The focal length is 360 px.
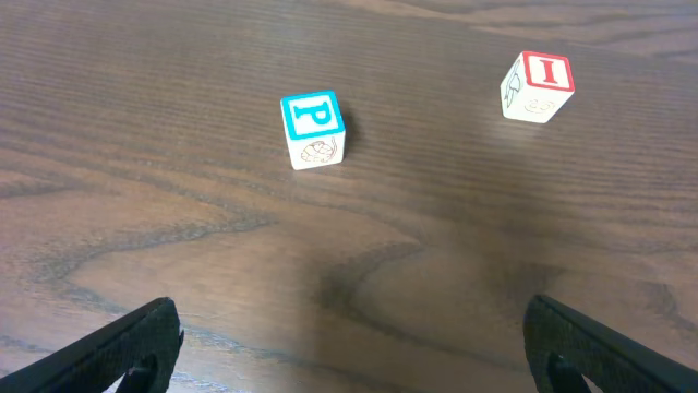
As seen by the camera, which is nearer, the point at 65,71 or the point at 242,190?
the point at 242,190

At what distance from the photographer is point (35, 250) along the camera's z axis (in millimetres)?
176

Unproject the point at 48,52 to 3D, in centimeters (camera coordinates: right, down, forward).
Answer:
(-19.7, -9.4, 23.2)

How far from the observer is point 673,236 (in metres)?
0.204

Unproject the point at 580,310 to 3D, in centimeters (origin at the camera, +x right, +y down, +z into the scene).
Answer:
(12.2, 6.0, 18.2)

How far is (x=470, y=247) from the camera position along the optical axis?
0.633 ft

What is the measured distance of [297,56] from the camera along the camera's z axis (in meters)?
0.245

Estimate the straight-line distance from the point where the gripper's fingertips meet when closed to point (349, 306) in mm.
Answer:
83

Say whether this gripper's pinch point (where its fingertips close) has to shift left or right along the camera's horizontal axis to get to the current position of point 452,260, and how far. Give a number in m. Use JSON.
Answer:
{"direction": "right", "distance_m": 0.057}

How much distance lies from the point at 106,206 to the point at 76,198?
17mm

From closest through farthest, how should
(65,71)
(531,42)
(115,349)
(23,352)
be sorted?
1. (115,349)
2. (23,352)
3. (65,71)
4. (531,42)

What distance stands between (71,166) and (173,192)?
6.2 centimetres

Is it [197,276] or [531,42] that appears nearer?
[197,276]

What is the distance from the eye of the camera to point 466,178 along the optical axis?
212mm

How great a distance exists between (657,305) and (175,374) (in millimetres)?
244

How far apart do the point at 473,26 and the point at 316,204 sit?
192mm

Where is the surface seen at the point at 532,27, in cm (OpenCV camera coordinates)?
(14.7, -13.1, 27.5)

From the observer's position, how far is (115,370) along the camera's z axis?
0.072m

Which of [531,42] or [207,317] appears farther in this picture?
[531,42]

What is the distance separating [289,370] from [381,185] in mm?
107

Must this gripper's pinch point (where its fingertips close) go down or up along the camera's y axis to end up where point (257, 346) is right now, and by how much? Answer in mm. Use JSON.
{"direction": "down", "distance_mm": 36}

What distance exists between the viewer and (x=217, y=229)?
188 mm

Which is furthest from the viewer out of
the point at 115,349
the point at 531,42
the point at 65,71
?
the point at 531,42

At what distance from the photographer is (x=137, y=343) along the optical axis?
0.261 ft

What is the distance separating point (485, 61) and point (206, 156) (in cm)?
20.4

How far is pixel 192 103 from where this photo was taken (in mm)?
222

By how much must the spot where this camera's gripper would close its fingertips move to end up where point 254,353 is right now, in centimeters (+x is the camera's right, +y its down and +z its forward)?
(-4.2, 3.8, 6.8)
